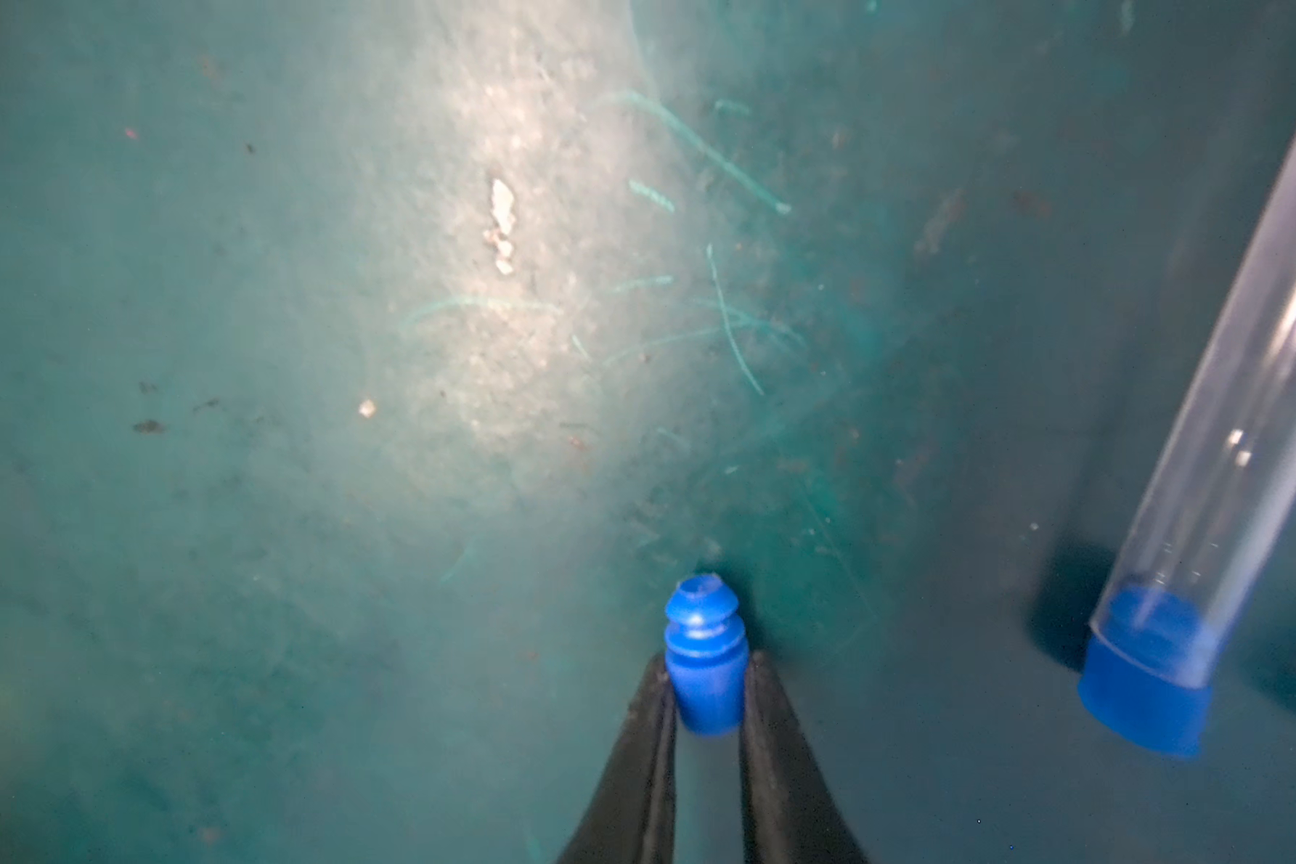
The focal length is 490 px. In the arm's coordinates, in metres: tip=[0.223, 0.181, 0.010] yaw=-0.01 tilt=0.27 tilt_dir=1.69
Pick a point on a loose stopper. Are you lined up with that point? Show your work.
Loose stopper: at (704, 648)
Going straight down, the gripper lands at: (699, 686)
Offset right in the image: about 0.001 m
Offset up in the image: about 0.013 m
Image right, in the arm's axes = (cos(yaw), sin(yaw)) = (cos(-0.01), sin(-0.01)) = (1.000, -0.010)
Image up, in the arm's axes = (-sin(yaw), cos(yaw)) = (0.010, 1.000)
Move = offset right * image right + offset up * image up = 0.001 * (1.000, -0.010) + 0.013 * (0.010, 1.000) = (0.001, 0.013) m
New position = tip + move = (0.223, 0.181) + (0.001, 0.013) = (0.224, 0.194) m
Length of the move = sqrt(0.001^2 + 0.013^2) = 0.013 m
Lined up (within 0.02 m)? 0.013 < 0.02, so yes
